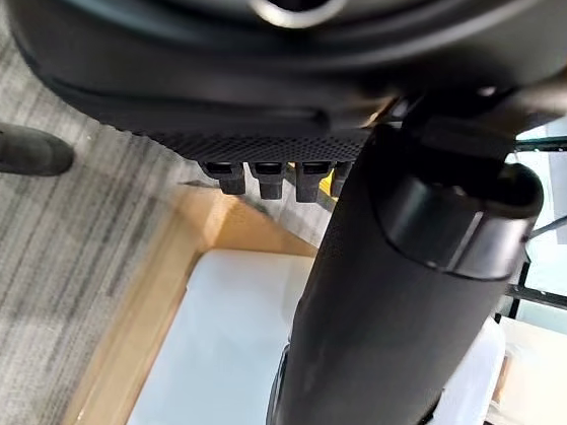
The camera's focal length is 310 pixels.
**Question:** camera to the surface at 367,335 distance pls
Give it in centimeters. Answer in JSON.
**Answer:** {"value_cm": 8.5}

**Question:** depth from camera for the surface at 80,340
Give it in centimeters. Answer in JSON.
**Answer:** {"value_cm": 52.2}

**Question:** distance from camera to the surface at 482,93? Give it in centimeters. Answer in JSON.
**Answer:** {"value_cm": 6.1}

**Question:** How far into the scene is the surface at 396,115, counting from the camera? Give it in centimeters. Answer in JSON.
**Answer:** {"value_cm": 6.6}

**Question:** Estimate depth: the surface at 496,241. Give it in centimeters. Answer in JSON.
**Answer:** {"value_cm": 6.7}

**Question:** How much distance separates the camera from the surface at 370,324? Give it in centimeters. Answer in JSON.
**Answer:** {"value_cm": 8.4}

